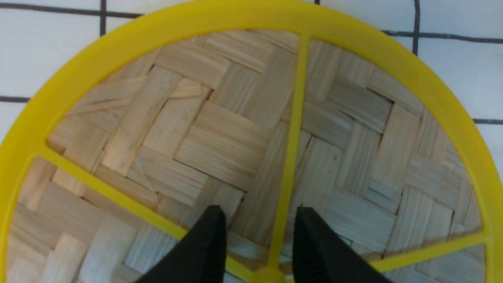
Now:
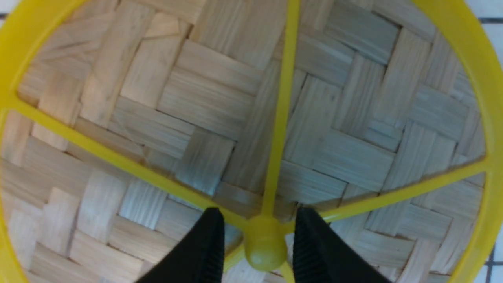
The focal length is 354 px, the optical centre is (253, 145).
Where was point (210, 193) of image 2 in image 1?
hidden
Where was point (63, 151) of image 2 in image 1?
[80, 197]
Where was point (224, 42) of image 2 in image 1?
[240, 105]
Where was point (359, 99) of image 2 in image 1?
[359, 161]
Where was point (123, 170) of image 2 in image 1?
[135, 216]
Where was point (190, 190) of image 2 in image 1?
hidden
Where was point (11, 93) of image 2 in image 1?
[41, 141]
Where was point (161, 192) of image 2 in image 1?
[170, 240]
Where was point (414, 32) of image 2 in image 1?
[405, 108]
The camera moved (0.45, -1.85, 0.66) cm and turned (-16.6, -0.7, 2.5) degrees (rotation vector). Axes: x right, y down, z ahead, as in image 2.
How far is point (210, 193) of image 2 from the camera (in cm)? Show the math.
Match in image 1: hidden, so can't triangulate
Depth by eye ≈ 12.0 cm
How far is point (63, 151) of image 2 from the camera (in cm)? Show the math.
Match in image 1: (80, 197)
Lens distortion: small
With the camera's turn undone = (80, 197) rotated by (16.6, 0.7, -2.5) degrees = (86, 101)
Disparity in y = 101 - 151 = -50 px
Pixels from centre = 101 - 145 = -44 px
Depth = (focal length × move down - pixels from centre × move ahead) / disparity = (354 × (-1.85) - (-44) × 0.66) / (-50) = (-654.9 - (-29.04)) / (-50) = -625.86 / (-50) = 12.5 cm
